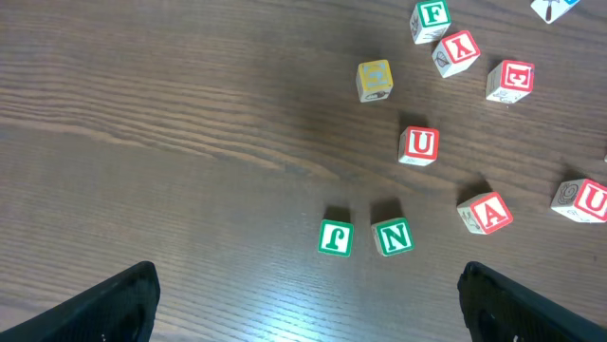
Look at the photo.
depth from camera for point [356, 136]
Answer in cm.
33.3 cm
Give me the range from the camera to point [131, 80]. Answer in cm.
36.1 cm
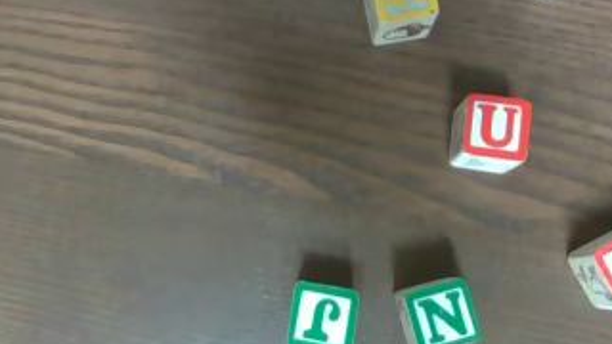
depth from camera for point [500, 331]
Answer in cm.
31.6 cm
Give me the range from the camera to point [607, 35]. Answer in cm.
34.4 cm
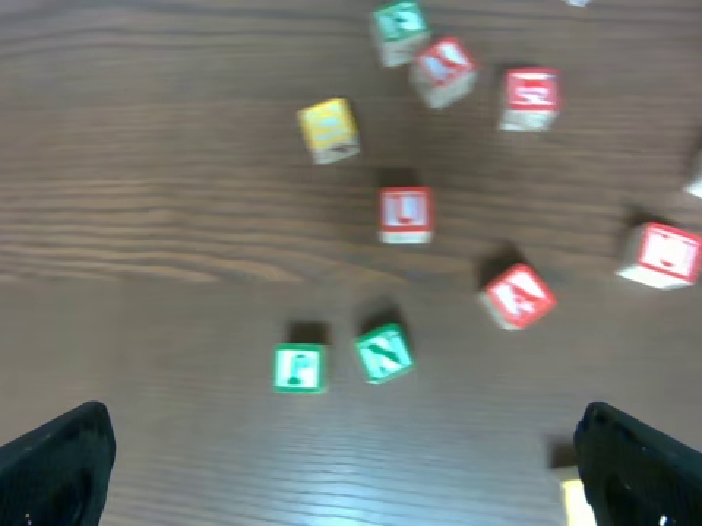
depth from camera for point [274, 269]
Answer in cm.
33.9 cm
Give me the range from the camera to point [87, 452]. Answer in cm.
8.6 cm
